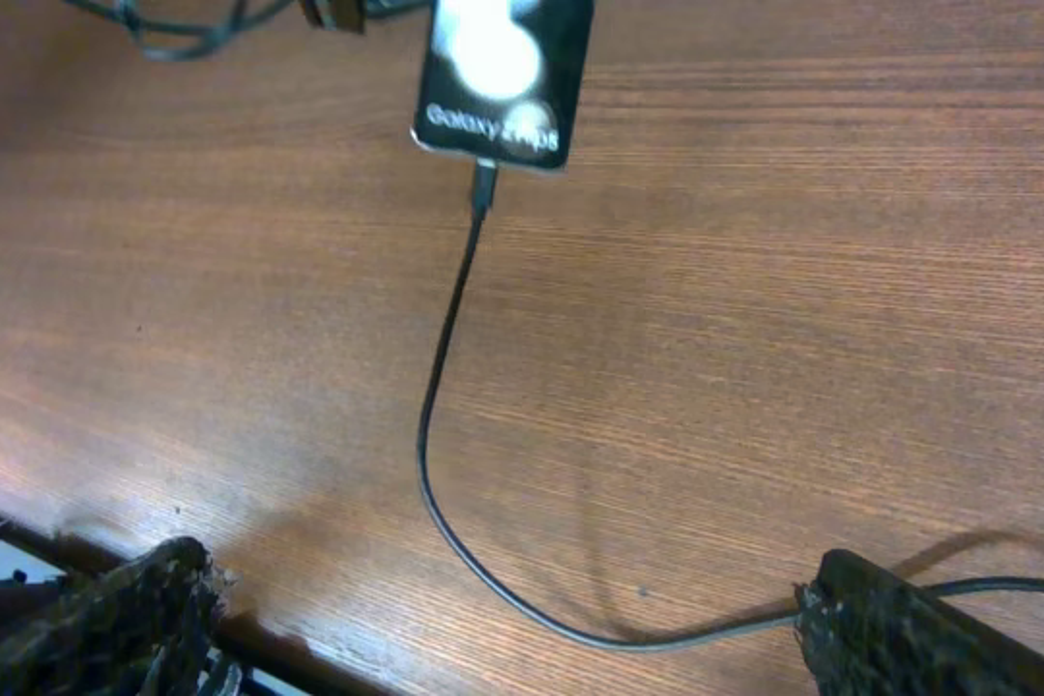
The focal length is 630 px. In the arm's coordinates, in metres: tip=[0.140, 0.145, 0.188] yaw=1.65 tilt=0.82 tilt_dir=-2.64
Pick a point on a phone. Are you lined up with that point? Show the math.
Phone: pixel (507, 45)
Going straight down, the gripper lands at: (705, 552)
Offset right in the image ≈ -0.052 m
Offset up in the image ≈ 0.208 m
Image right, in the arm's axes = (cos(yaw), sin(yaw)) = (cos(1.65), sin(1.65)) = (-0.079, 0.997)
Image up, in the arm's axes = (-sin(yaw), cos(yaw)) = (-0.997, -0.079)
Move = offset right × image right + offset up × image up = -0.052 × (-0.079, 0.997) + 0.208 × (-0.997, -0.079) = (-0.203, -0.068) m
Target = tip + move = (0.140, 0.145) + (-0.203, -0.068) = (-0.063, 0.077) m
Length of the move = √((-0.203)² + (-0.068)²) = 0.214 m
Lined up (within 0.02 m)? 0.214 ≥ 0.02, so no
